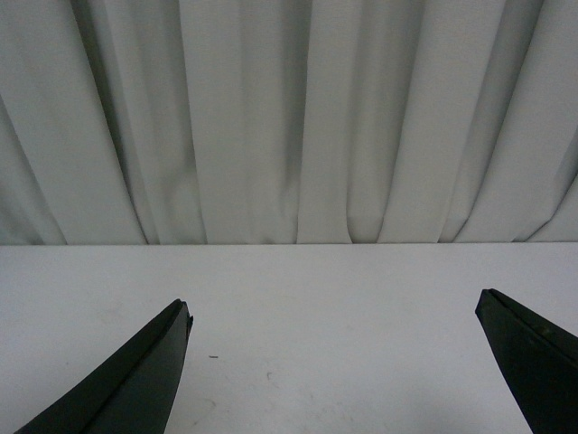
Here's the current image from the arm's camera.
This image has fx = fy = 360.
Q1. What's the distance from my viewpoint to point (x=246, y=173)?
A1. 49.1cm

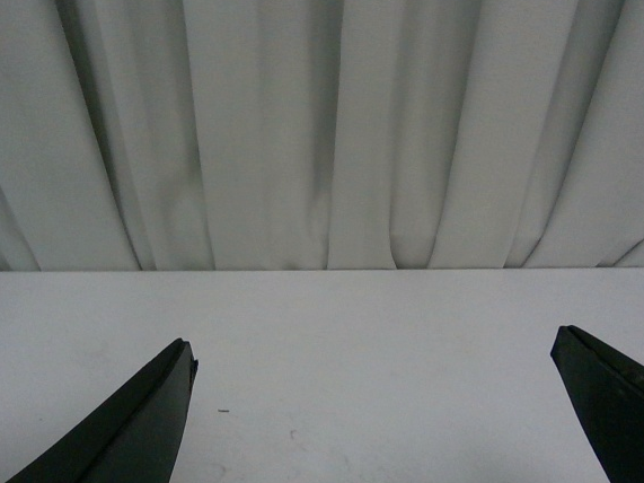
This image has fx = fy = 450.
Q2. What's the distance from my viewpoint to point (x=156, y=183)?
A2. 48.9cm

